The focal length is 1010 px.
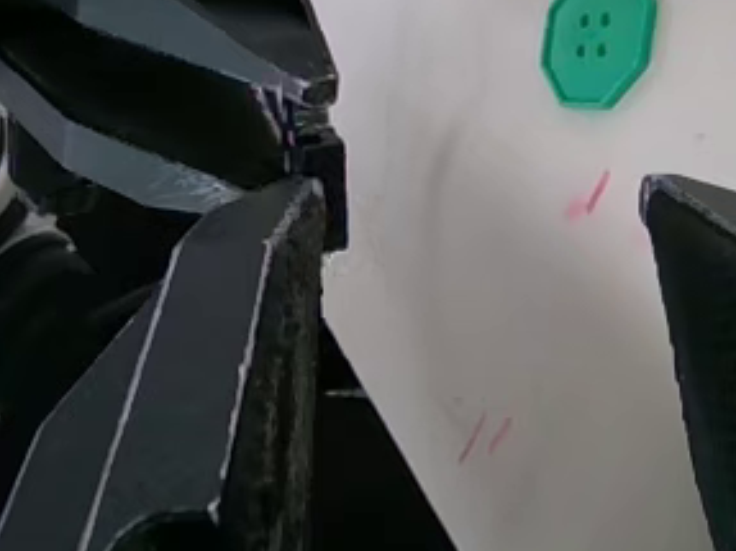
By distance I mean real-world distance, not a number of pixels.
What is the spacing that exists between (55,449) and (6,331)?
31.6cm

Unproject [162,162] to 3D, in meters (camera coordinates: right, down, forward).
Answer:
(-0.026, -0.014, 0.127)

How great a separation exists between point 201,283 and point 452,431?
0.926 ft

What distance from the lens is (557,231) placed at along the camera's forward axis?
30.9 centimetres

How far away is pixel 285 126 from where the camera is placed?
0.115 meters

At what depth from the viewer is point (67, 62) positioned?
0.139m

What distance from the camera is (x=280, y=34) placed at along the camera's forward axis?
0.114 metres

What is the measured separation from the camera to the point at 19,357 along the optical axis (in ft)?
1.208

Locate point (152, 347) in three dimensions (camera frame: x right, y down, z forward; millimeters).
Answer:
(-15, 5, 70)

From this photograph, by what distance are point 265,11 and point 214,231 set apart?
45 millimetres

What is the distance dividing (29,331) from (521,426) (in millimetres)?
178

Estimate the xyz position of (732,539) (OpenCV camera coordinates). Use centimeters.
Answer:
(2.8, 2.0, 8.1)

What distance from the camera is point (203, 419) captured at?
0.210 feet

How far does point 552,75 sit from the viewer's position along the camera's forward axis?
12.27 inches

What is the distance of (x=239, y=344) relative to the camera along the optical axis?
0.222ft

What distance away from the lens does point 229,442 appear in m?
0.062
